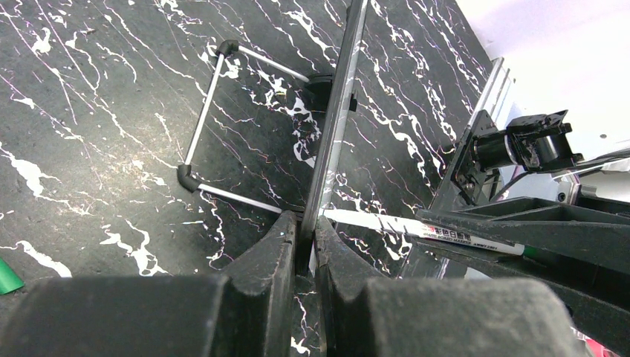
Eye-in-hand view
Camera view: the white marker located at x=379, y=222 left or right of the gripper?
right
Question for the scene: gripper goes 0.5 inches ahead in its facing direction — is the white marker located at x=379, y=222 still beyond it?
yes
